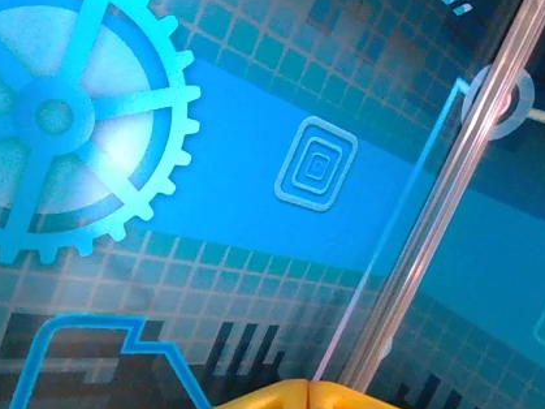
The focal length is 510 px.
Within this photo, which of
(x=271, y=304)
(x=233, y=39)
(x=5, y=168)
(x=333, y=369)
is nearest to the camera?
(x=5, y=168)

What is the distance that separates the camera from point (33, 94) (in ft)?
1.467

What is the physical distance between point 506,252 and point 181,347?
0.496 m

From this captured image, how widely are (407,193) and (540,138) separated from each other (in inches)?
8.37

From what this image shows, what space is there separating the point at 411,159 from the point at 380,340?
0.316 meters

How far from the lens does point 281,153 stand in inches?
24.71

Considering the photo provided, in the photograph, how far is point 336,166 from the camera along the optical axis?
689 mm

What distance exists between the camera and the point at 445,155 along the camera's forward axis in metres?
0.819

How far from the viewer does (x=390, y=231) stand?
2.668 feet

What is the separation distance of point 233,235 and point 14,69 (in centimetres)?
29.8

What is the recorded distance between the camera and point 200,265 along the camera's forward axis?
24.37 inches

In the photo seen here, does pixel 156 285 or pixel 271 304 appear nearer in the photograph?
pixel 156 285

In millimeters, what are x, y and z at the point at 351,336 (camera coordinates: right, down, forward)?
(138, 229, 863)

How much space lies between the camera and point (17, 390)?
53.6cm

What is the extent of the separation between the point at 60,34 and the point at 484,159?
0.638 m

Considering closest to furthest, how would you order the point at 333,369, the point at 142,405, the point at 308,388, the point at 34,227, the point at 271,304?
the point at 308,388, the point at 34,227, the point at 142,405, the point at 271,304, the point at 333,369

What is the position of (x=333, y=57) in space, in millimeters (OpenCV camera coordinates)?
(75, -177, 618)

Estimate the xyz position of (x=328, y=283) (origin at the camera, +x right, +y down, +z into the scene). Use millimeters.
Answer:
(86, 121, 772)

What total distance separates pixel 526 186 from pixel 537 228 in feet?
0.219

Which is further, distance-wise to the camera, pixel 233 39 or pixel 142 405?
pixel 142 405

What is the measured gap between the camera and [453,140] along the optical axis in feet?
2.669

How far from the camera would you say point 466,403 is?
0.749m
